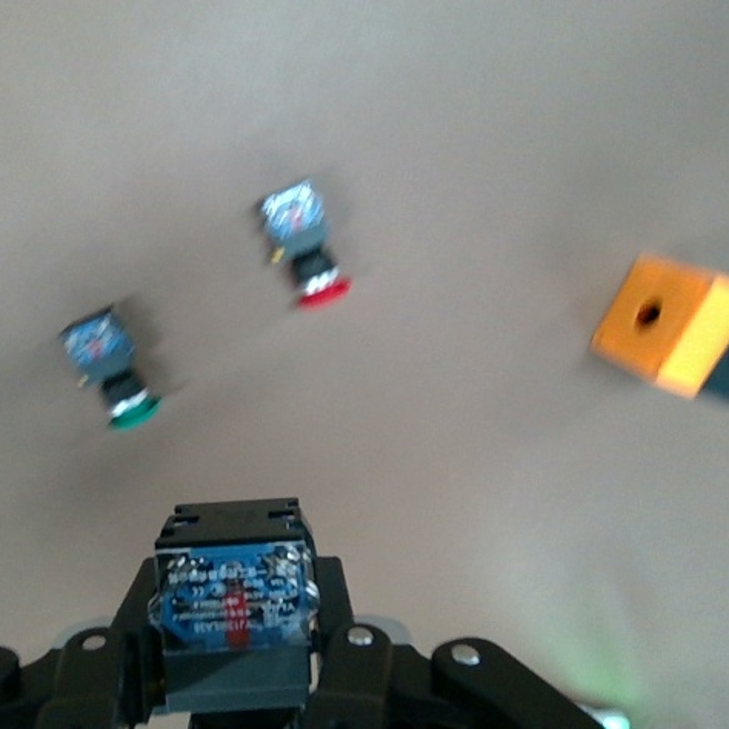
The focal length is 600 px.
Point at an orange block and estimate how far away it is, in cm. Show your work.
Position in the image: (674, 319)
Opposite edges: (620, 288), (726, 348)
Apparent size = sqrt((726 - 620)^2 + (348 - 288)^2) = 122 px
Real size ≈ 8.2 cm
Distance = focal length * real size / apparent size = 600 * 8.2 / 122 = 40.3 cm
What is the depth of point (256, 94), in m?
0.369
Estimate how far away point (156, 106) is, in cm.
36.5
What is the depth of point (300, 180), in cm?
39.1
